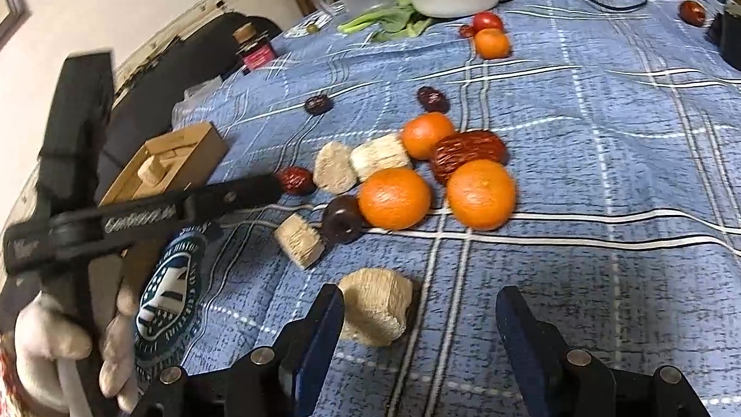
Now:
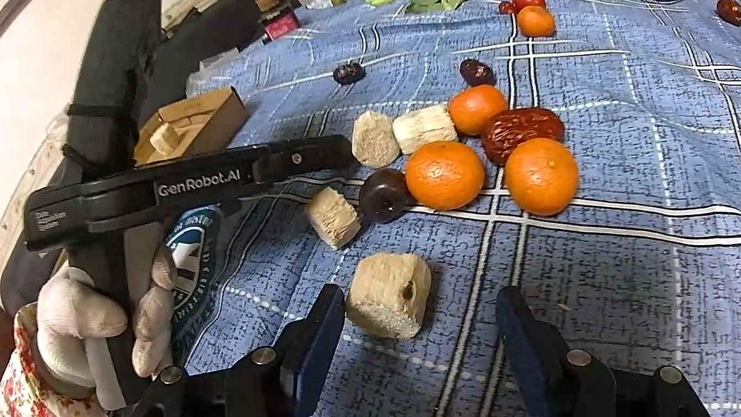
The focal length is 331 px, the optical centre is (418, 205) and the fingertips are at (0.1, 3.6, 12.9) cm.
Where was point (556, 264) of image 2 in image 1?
[496, 275]
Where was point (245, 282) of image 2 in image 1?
[226, 301]
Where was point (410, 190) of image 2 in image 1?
[363, 214]
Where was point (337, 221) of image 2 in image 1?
[301, 244]
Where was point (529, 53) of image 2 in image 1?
[483, 75]
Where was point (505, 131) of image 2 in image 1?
[447, 156]
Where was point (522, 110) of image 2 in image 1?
[465, 133]
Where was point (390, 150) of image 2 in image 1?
[348, 178]
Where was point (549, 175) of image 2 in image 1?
[483, 194]
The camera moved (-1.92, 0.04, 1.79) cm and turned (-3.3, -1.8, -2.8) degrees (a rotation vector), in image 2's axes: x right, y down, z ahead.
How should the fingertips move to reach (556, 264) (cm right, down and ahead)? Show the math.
In image 1: (496, 275)
Lens distortion: too large to triangulate
Depth ≈ 12.9 cm
Right of the camera ≈ 5.8 cm
Down from the camera ≈ 2.5 cm
Offset = (right, down, depth) − fingertips = (5.8, 2.5, 12.9) − (0.1, 3.6, 12.9) = (5.7, -1.1, 0.0) cm
Between the fingers? no
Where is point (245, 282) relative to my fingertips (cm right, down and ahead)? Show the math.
In image 1: (226, 301)
Lens distortion: too large to triangulate
Depth ≈ 16.7 cm
Right of the camera ≈ -9.9 cm
Down from the camera ≈ 4.4 cm
Offset = (right, down, depth) − fingertips = (-9.9, 4.4, 16.7) − (0.1, 3.6, 12.9) = (-10.0, 0.8, 3.8) cm
Between the fingers? no
